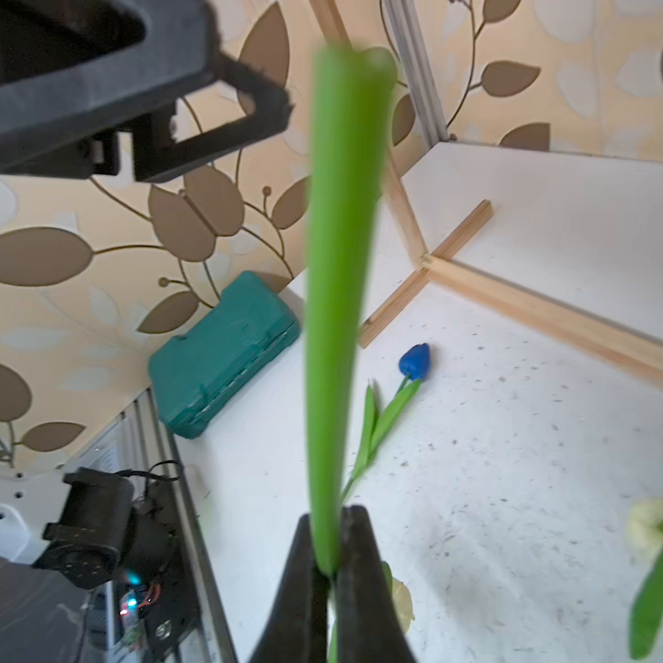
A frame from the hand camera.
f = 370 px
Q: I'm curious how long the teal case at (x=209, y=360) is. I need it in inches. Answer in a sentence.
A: The longest side of the teal case at (x=209, y=360) is approximately 9.7in.
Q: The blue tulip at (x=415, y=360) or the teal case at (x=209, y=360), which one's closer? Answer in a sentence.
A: Of the blue tulip at (x=415, y=360) and the teal case at (x=209, y=360), the one nearer the lens is the blue tulip.
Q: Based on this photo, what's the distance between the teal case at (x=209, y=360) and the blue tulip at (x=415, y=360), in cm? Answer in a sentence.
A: Measured in 3D, the distance from the teal case at (x=209, y=360) to the blue tulip at (x=415, y=360) is 32.8cm.
